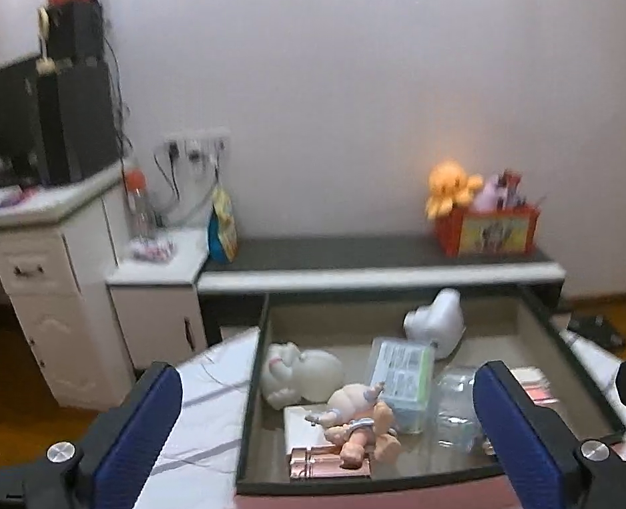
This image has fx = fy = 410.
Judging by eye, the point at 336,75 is 1.27 metres from the camera.
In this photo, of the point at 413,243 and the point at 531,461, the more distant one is the point at 413,243.
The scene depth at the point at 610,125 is 1.29 metres.
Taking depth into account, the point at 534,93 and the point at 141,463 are 1.59 metres apart.
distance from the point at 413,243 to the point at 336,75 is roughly 0.64 metres
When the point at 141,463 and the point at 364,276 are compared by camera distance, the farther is the point at 364,276.
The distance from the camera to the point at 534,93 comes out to 1.27 metres.
